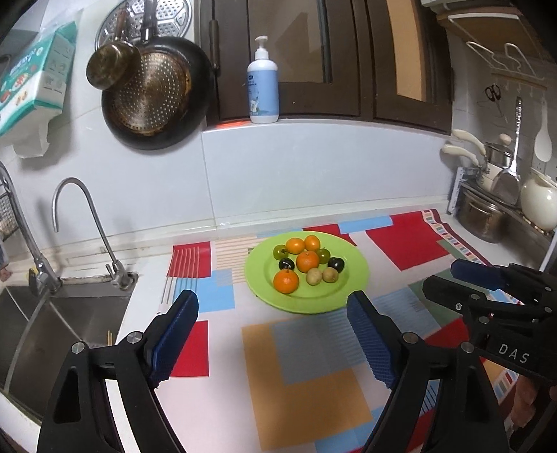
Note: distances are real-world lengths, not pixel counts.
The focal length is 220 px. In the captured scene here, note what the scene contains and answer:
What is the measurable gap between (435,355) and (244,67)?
51.9 centimetres

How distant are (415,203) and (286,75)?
18.87 inches

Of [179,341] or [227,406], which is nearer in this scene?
[179,341]

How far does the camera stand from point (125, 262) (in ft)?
1.405

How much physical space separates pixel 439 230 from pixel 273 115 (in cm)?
51.7

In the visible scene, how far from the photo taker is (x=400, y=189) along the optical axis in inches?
20.78

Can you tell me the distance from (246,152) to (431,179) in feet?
1.737

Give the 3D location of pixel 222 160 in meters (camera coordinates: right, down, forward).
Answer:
(-0.109, -0.130, 0.407)

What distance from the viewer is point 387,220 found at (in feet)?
1.708

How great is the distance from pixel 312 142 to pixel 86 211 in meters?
0.543

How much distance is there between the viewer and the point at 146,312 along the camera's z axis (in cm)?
30.7

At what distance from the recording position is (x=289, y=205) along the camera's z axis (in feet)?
1.594

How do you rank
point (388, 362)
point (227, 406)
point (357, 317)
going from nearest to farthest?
point (388, 362), point (357, 317), point (227, 406)

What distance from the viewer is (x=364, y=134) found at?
0.435 meters

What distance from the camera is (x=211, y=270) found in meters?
0.405

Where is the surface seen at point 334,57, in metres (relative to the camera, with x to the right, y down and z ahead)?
(0.133, -0.399, 0.396)

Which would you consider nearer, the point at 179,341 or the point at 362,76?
the point at 179,341

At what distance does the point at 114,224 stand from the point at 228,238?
0.925ft

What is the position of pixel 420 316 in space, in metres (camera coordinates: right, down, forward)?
(0.229, 0.141, 0.279)

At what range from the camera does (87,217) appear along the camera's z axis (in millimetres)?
384

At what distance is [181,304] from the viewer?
9.4cm

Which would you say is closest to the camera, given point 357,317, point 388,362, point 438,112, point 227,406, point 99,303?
point 388,362

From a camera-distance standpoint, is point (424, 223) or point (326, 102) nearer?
point (326, 102)
